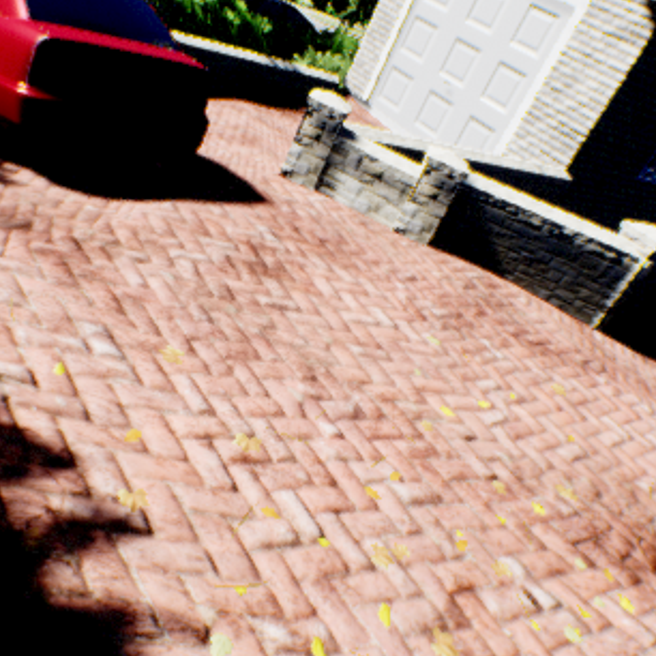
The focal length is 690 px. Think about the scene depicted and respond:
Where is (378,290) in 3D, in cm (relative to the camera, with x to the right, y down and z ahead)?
(40, -33, 602)

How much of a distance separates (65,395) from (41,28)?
335cm

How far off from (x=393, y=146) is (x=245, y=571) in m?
6.06

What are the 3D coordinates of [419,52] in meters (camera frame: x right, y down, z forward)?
(1.56, -4.98, 12.59)

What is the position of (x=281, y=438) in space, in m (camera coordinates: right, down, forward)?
(-0.28, 0.62, 3.86)

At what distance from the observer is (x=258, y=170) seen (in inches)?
295

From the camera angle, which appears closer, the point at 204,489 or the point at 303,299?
the point at 204,489

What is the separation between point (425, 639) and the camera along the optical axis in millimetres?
3148

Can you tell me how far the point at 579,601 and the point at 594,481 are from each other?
131 centimetres

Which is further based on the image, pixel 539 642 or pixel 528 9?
pixel 528 9

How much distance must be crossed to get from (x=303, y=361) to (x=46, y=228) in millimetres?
2047

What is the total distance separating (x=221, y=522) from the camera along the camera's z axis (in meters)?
3.19

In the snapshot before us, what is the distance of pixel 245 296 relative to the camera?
16.4 ft

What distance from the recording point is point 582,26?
1033cm

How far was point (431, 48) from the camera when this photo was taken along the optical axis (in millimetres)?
12378

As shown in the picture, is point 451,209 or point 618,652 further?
point 451,209

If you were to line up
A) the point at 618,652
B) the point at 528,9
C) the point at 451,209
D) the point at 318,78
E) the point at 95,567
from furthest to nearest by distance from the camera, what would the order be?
the point at 318,78 > the point at 528,9 > the point at 451,209 > the point at 618,652 > the point at 95,567

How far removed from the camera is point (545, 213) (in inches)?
285

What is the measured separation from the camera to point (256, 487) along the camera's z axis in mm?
3465

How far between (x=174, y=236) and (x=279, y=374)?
1.65m

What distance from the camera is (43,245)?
444cm

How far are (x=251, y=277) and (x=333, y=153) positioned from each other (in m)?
2.58

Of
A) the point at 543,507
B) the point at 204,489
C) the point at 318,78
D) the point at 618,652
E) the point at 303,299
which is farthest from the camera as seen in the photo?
the point at 318,78
